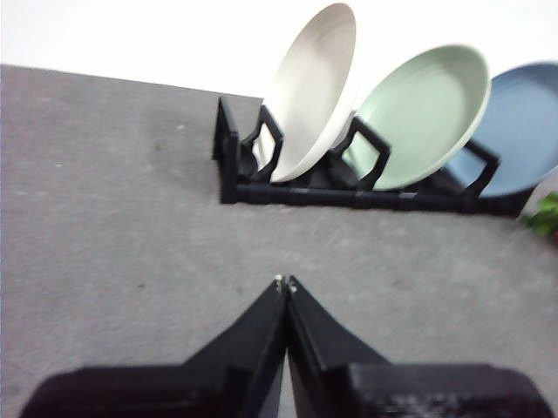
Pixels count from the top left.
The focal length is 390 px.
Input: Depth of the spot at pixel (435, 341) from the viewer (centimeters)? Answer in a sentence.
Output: I'd say 30.8 cm.
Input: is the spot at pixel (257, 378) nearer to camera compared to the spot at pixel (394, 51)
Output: Yes.
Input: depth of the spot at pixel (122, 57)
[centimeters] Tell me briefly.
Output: 66.7 cm, roughly.
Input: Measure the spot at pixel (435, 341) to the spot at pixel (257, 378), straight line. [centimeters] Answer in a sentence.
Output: It's about 26.7 cm.
